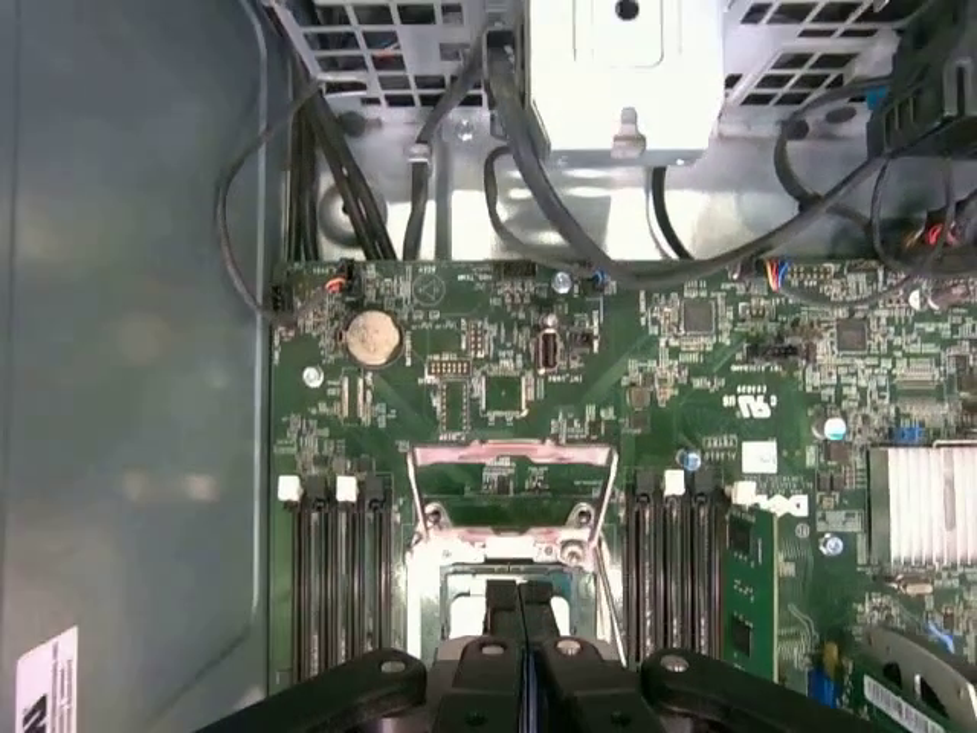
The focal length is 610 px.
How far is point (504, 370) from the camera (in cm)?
22.9
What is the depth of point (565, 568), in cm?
22.1
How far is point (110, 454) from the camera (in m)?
0.133
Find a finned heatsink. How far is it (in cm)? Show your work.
Pixel: (924, 487)
Opposite edges: (922, 448), (922, 565)
Apparent size = 565 - 448 = 117 px
True size ≈ 4.2 cm
Distance from the camera = focal length * true size / apparent size = 610 * 4.2 / 117 = 21.9 cm
